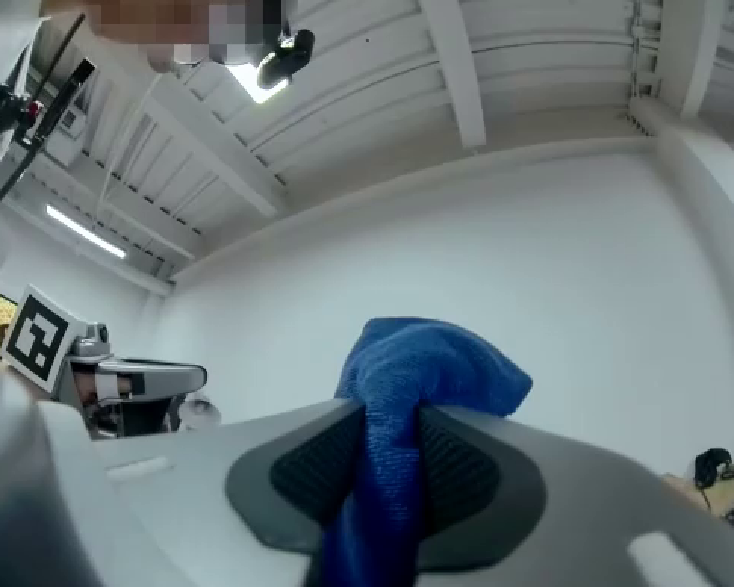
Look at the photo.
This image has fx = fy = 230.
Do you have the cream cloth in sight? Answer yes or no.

no

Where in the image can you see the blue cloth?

(403, 433)

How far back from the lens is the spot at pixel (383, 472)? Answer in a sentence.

The spot at pixel (383, 472) appears at a camera distance of 8.8 centimeters.

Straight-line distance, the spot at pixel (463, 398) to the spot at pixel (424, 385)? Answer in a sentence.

As the crow flies, the spot at pixel (463, 398) to the spot at pixel (424, 385) is 2.4 centimeters.

